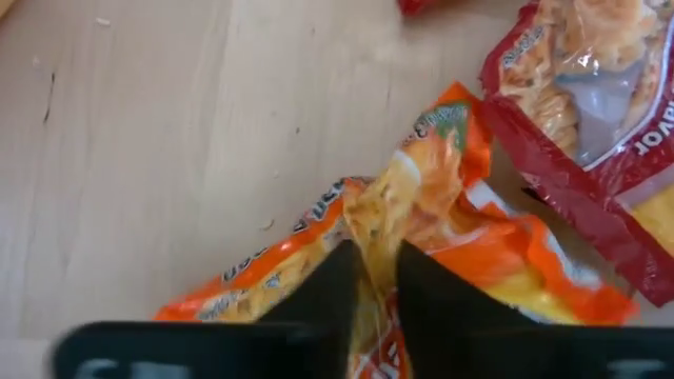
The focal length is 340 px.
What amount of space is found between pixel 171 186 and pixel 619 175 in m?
0.168

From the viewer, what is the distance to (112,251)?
0.136 m

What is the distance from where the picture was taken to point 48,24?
0.464 ft

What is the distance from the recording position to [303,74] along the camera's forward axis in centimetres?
15.0

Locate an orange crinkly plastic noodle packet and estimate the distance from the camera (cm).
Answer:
[442,227], 10.1 cm

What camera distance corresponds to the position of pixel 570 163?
117mm

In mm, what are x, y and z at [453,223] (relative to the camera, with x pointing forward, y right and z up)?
(102, 34, -9)

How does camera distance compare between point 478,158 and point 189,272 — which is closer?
point 478,158

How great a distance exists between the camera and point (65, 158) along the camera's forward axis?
5.41 inches

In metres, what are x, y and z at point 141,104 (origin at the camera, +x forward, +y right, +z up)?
(0.142, -0.083, 0.037)

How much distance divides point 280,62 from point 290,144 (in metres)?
0.037

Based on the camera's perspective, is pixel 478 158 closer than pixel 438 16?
Yes

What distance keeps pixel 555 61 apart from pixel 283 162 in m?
0.109

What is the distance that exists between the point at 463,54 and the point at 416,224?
0.329 feet

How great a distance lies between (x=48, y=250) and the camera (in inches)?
5.27

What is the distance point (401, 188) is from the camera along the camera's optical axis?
0.332 ft

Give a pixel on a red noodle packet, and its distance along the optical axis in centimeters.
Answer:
(590,116), 11.5 centimeters

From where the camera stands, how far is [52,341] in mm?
131
